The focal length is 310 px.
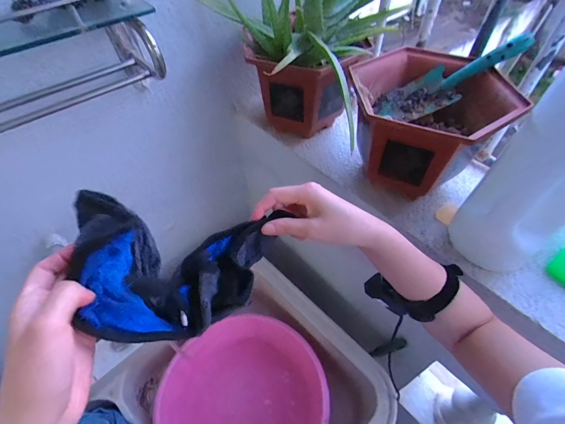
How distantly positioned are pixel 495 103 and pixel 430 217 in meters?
0.20

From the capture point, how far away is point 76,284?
0.23m

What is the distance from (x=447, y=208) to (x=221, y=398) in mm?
745

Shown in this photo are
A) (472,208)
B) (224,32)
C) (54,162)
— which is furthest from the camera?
(224,32)

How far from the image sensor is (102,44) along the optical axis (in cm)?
51.0

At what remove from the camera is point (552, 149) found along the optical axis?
0.41m

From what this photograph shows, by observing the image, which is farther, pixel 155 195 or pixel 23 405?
pixel 155 195

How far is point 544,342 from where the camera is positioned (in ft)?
1.42

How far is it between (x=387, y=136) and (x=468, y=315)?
26.4cm

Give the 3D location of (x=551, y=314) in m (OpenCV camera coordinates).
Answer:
(0.380, 0.145, 0.439)

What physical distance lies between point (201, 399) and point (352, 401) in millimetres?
397

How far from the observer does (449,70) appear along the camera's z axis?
1.722ft

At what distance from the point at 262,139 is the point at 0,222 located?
20.62 inches

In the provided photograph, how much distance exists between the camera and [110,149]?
623 mm

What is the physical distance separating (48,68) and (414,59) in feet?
1.95

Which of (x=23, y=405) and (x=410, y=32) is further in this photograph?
(x=410, y=32)

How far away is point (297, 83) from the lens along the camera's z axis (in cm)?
54.7

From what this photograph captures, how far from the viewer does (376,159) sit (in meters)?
0.51

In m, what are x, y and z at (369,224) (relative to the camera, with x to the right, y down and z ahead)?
(0.093, 0.014, 0.335)

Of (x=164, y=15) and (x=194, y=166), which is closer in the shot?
(x=164, y=15)

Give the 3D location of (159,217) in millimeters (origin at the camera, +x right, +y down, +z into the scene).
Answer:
(-318, 13, 803)

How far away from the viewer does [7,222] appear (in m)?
0.56

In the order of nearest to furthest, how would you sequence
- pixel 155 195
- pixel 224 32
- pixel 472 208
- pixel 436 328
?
pixel 436 328
pixel 472 208
pixel 224 32
pixel 155 195
